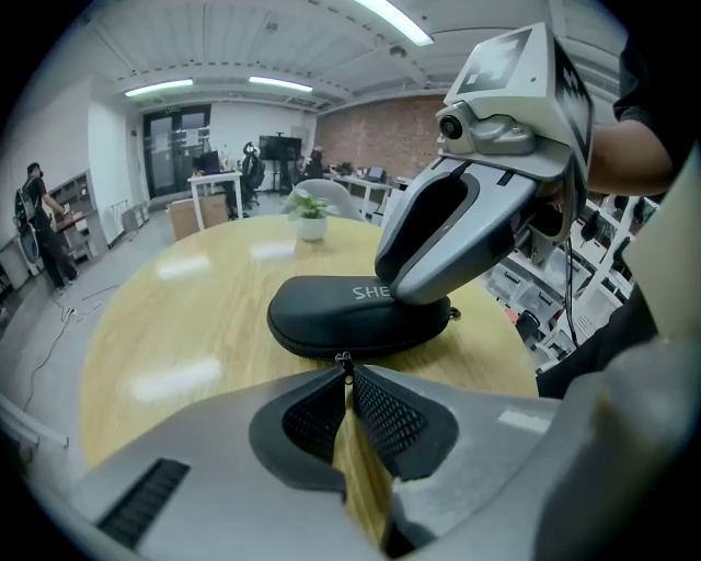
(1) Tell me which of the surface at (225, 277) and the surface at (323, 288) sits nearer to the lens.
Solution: surface at (323, 288)
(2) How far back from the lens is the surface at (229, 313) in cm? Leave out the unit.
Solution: 16
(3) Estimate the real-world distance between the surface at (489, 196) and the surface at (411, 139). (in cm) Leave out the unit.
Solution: 374
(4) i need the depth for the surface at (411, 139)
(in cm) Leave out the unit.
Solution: 245
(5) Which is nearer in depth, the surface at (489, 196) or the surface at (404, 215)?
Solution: surface at (489, 196)
